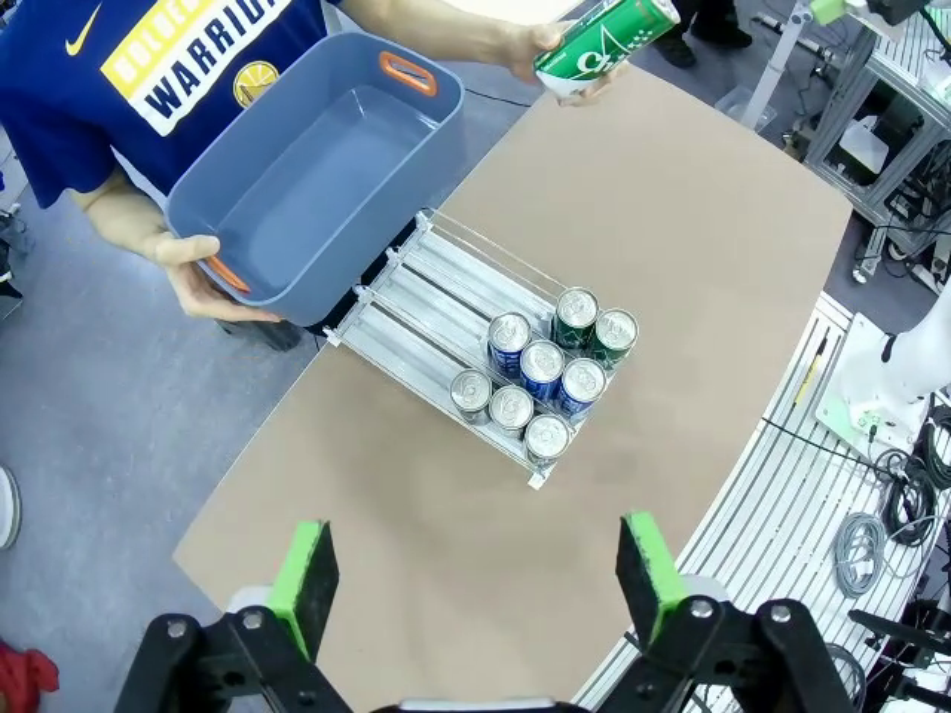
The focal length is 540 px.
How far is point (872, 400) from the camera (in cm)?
75.0
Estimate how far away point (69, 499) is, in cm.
162.9
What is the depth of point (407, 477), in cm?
72.8
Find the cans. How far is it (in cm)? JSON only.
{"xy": [543, 379], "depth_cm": 60.3}
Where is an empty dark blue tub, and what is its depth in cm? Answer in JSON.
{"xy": [305, 165], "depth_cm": 57.8}
